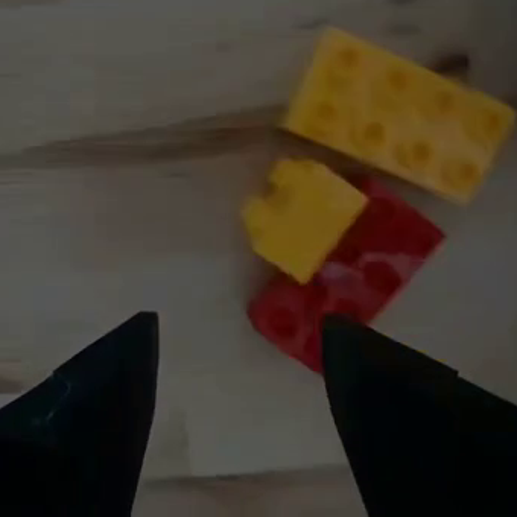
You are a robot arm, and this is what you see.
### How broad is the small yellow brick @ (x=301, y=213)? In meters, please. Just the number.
0.029

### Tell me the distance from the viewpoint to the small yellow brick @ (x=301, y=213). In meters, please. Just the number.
0.152

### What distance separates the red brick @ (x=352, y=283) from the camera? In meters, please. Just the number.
0.162

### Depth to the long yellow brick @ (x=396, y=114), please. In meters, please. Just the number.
0.149

